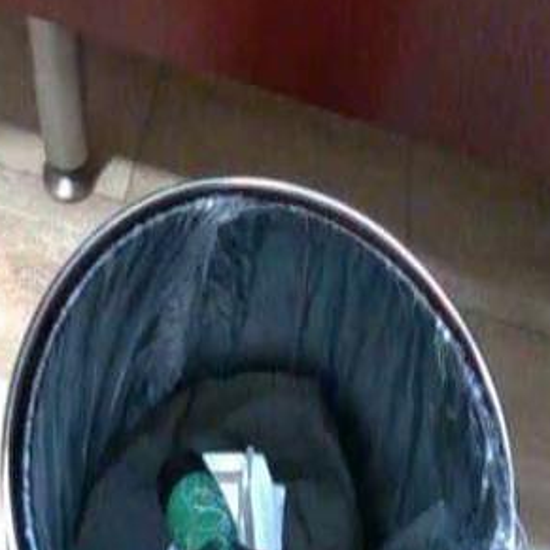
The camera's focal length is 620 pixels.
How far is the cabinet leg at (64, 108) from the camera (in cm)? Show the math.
Actual size ~ 4.2 cm
Opposite edges: (38, 111), (83, 106)
Size in the image = sqrt((83 - 38)**2 + (111 - 106)**2) = 45 px
Depth = focal length * actual size / size in the image = 620 * 4.2 / 45 = 57.9 cm
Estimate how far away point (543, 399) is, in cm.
60.8
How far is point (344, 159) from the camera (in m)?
0.69
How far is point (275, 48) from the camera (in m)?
0.44
